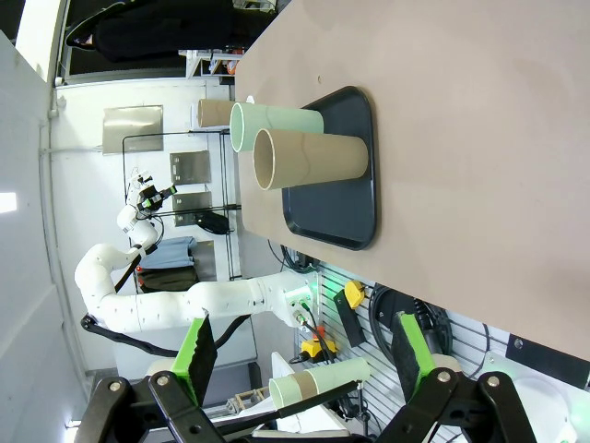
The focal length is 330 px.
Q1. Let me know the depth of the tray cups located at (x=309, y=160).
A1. roughly 442mm

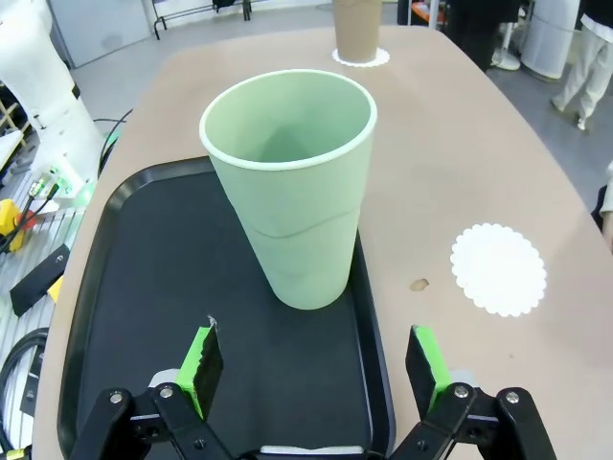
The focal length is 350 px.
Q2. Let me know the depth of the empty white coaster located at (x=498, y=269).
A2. roughly 279mm

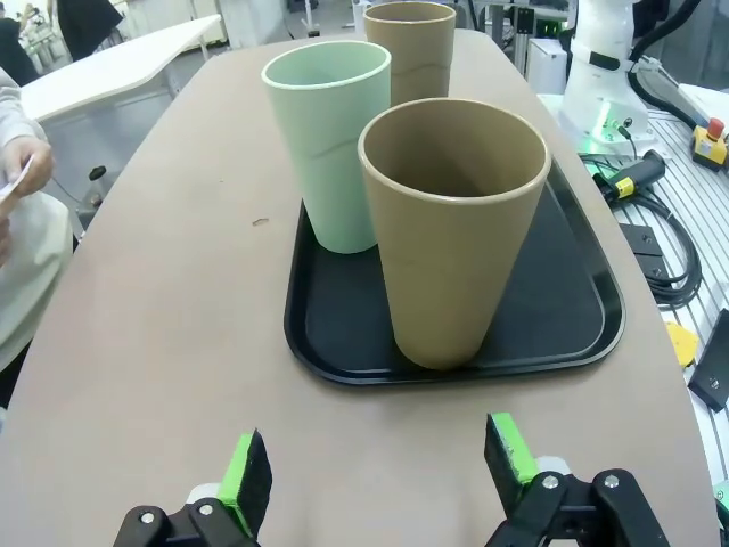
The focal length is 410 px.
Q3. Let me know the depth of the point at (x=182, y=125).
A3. roughly 557mm

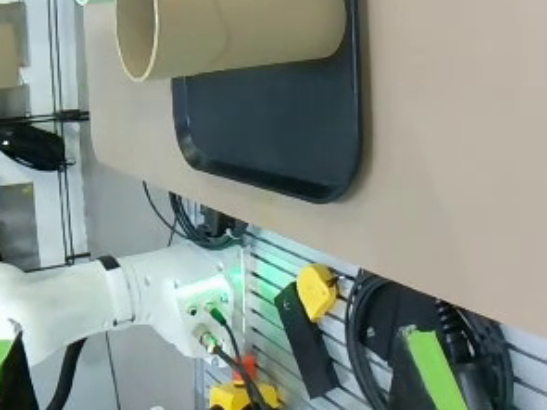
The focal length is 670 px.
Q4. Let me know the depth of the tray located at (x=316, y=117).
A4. roughly 547mm

